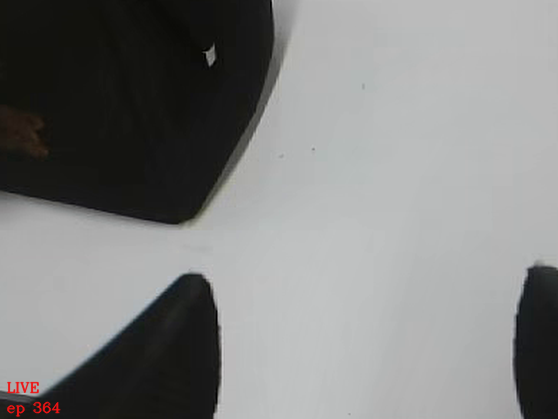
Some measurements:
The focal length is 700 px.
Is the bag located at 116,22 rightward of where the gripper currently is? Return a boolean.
false

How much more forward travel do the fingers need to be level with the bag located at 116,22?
8.7 inches

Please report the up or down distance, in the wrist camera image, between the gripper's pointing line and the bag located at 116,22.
0.3 inches up

